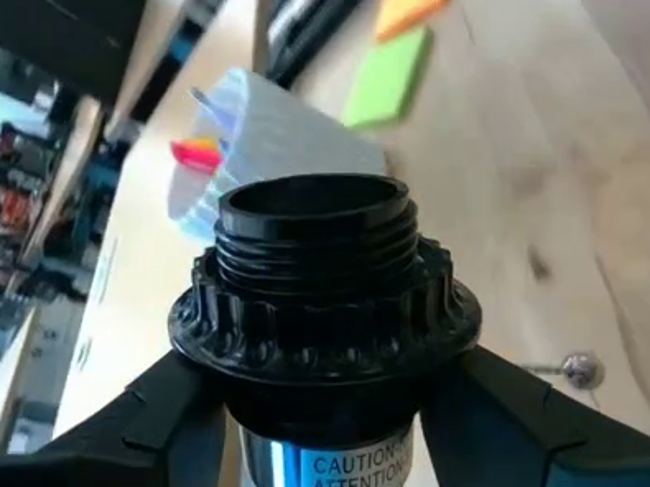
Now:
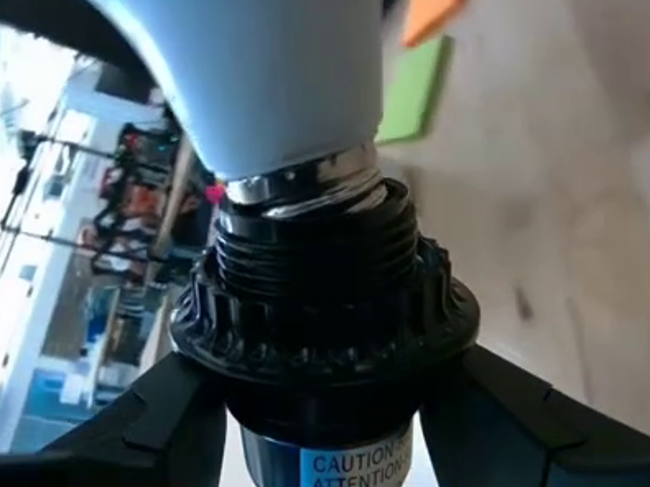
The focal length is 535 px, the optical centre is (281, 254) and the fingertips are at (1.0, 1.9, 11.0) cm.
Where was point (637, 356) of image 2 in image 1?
out of view
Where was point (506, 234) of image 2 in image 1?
[512, 201]
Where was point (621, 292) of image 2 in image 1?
out of view
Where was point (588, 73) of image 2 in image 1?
[606, 51]
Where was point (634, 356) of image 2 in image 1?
out of view
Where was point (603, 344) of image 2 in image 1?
[641, 293]
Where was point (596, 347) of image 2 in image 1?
[632, 296]
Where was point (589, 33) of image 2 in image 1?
[602, 19]
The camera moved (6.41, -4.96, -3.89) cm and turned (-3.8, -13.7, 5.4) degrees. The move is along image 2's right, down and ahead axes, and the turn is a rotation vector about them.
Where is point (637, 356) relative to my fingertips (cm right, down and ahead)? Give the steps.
In image 1: out of view, so can't triangulate
Depth by eye ≈ 19.7 cm
Right of the camera ≈ 13.3 cm
Down from the camera ≈ 3.8 cm
From the fingertips = (right, down, depth) - fingertips = (13.3, 3.8, 19.7) - (1.0, 1.9, 11.0) = (12.3, 1.9, 8.7) cm
Would closing now pinch that exact spot? no
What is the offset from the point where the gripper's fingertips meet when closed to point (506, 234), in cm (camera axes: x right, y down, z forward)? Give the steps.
In image 1: (512, 201)
Lens distortion: small
Corrected for the turn = (512, 201) rotated by (3.8, 13.7, -5.4) degrees = (679, 122)
Parallax in x = 679 - 506 = 173 px
Pixels from centre = 679 - 281 = 398 px
Depth = (focal length × move right - pixels from centre × move ahead) / parallax = (535 × 6.41 - 398 × (-3.89)) / 173 = (3429.35 - (-1548.22)) / 173 = 4977.57 / 173 = 28.8 cm
Right of the camera = (x - centre x) × depth / focal length = (506 - 281) × 28.8 / 535 = 12.1 cm
Down from the camera = (y - centre y) × depth / focal length = (234 - 254) × 28.8 / 535 = -1.1 cm
From the fingertips = (right, down, depth) - fingertips = (12.1, -1.1, 28.8) - (1.0, 1.9, 11.0) = (11.1, -3.0, 17.8) cm
Would closing now pinch that exact spot? no
